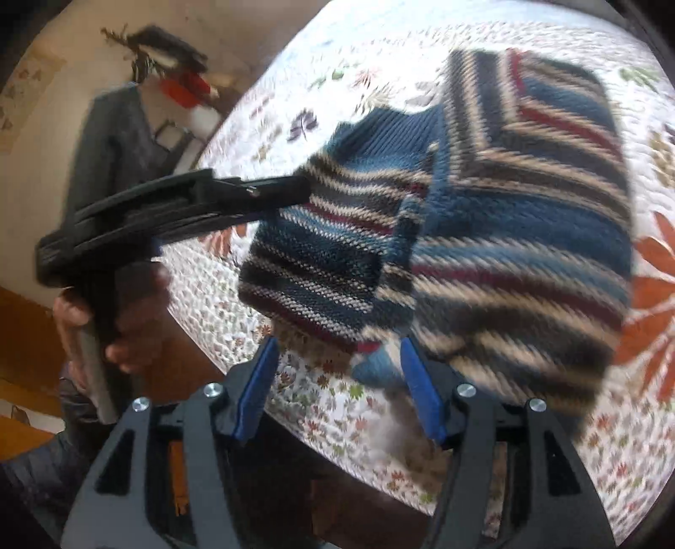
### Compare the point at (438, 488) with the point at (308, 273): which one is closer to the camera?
the point at (438, 488)

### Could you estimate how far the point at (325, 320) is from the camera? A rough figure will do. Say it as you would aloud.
twenty-two centimetres

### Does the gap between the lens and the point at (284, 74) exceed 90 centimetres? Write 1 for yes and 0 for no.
0

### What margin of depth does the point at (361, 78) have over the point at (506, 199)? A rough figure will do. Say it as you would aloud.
twenty-seven centimetres

